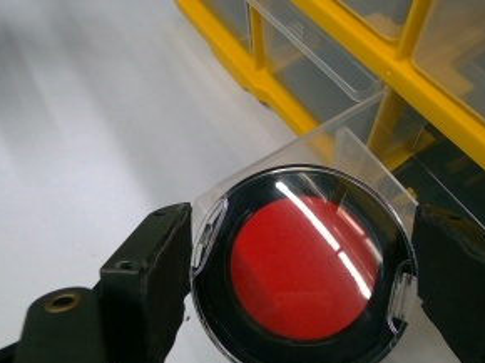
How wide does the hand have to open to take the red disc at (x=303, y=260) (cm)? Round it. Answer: Roughly 3 cm
